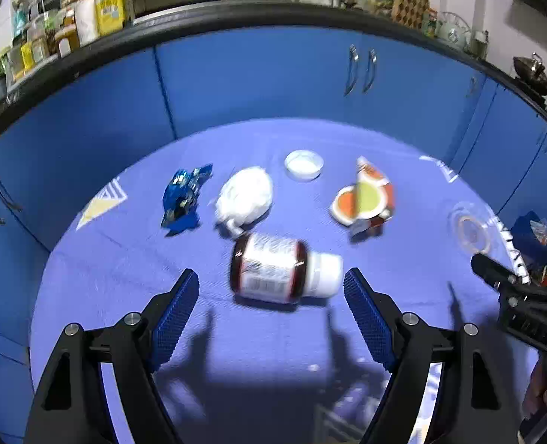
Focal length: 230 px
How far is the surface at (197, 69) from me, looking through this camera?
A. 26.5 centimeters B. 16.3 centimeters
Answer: A
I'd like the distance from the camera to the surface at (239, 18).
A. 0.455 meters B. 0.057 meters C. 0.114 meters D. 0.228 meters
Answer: D
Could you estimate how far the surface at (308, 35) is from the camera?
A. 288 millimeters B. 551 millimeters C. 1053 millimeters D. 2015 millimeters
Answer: A
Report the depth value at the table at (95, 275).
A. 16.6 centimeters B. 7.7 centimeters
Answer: A
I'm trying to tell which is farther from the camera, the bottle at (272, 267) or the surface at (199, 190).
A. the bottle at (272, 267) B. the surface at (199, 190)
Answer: B
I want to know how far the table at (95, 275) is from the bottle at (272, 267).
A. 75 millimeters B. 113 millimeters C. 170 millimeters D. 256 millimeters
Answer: C
